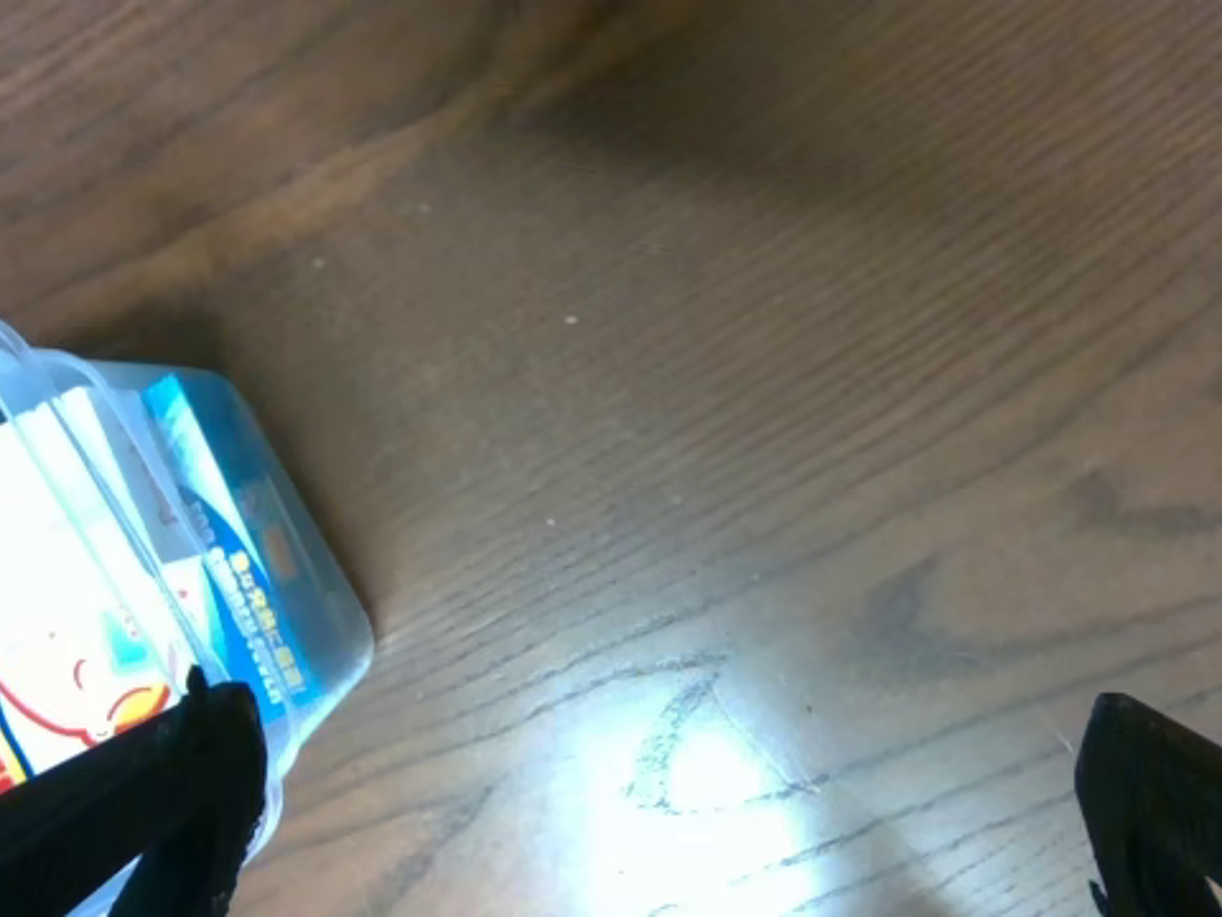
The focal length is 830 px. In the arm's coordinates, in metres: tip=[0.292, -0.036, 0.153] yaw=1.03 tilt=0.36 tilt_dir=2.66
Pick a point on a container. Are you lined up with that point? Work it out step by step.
Container: pixel (92, 538)
Where the gripper would land: (684, 532)
Error right in the image ≈ -0.143 m
Error up in the image ≈ 0.007 m
Image right, in the arm's axes = (cos(yaw), sin(yaw)) = (cos(1.03), sin(1.03)) = (0.515, 0.857)
Image up, in the arm's axes = (-sin(yaw), cos(yaw)) = (-0.857, 0.515)
Move = error right × image right + error up × image up = -0.143 × (0.515, 0.857) + 0.007 × (-0.857, 0.515) = (-0.080, -0.119) m
Goal = tip + move = (0.292, -0.036) + (-0.080, -0.119) = (0.212, -0.155) m
Distance to move = √((-0.080)² + (-0.119)²) = 0.143 m
Lined up (within 0.02 m)? 0.143 ≥ 0.02, so no
